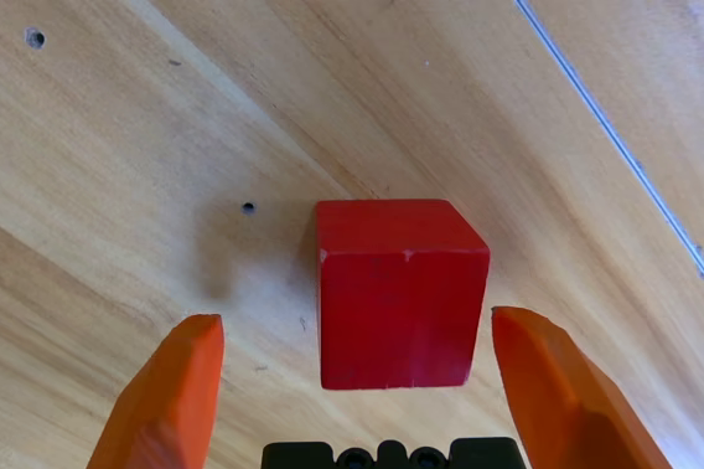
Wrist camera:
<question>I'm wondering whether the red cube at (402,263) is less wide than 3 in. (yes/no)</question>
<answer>Yes.</answer>
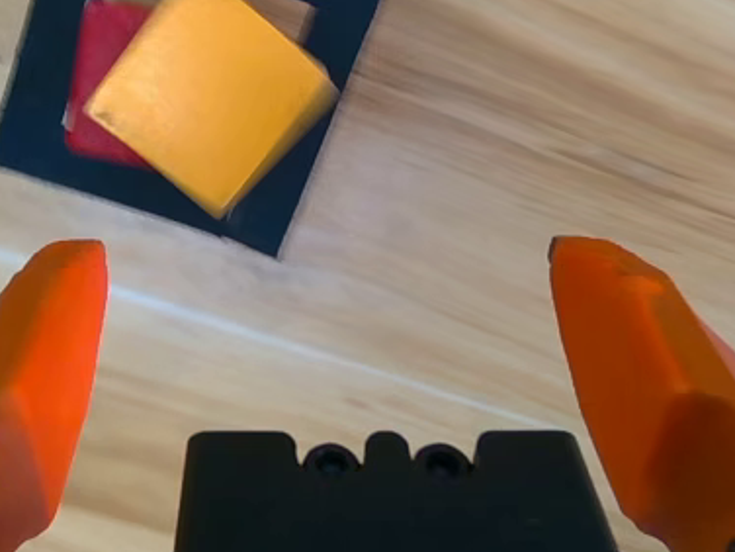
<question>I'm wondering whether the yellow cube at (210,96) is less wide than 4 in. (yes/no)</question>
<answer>Yes.</answer>
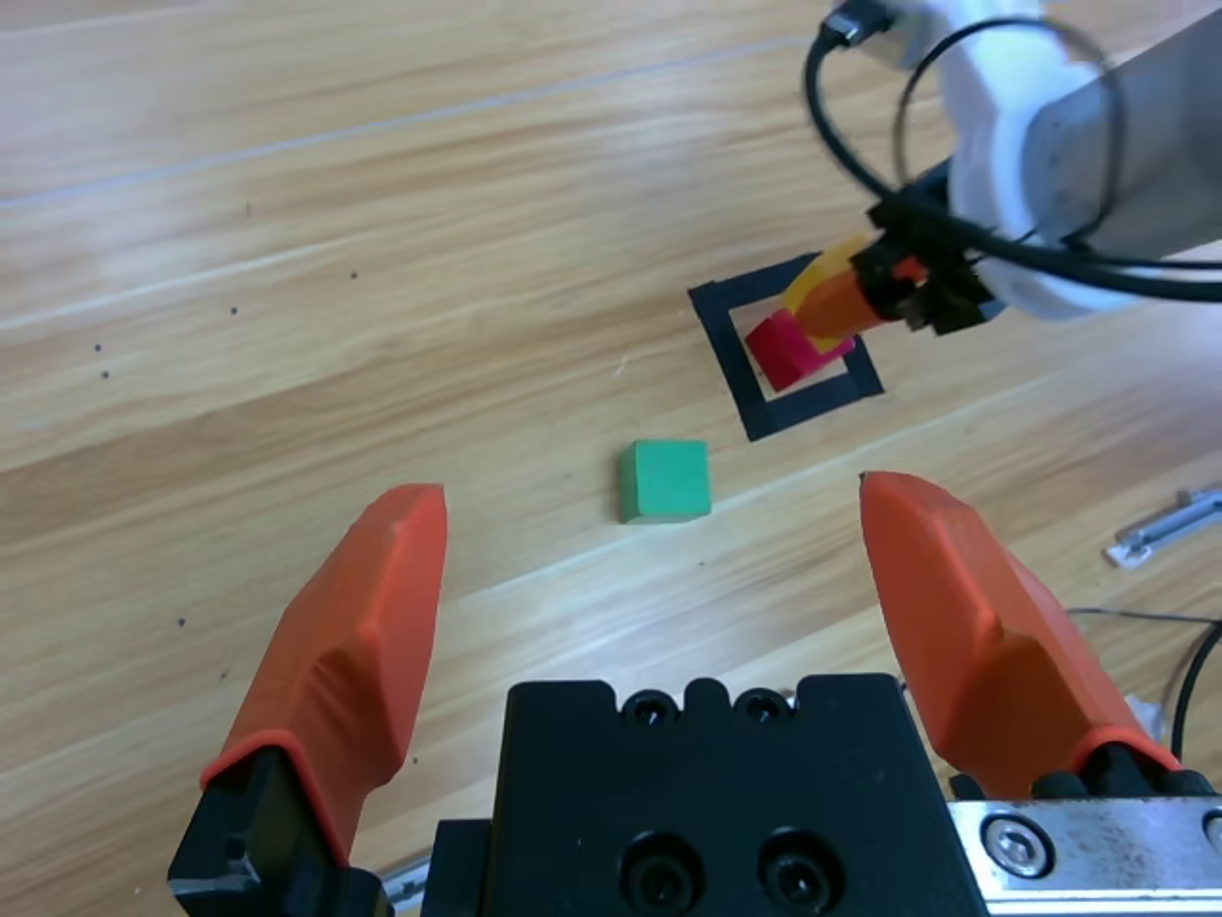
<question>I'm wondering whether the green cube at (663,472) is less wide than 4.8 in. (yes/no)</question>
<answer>Yes.</answer>
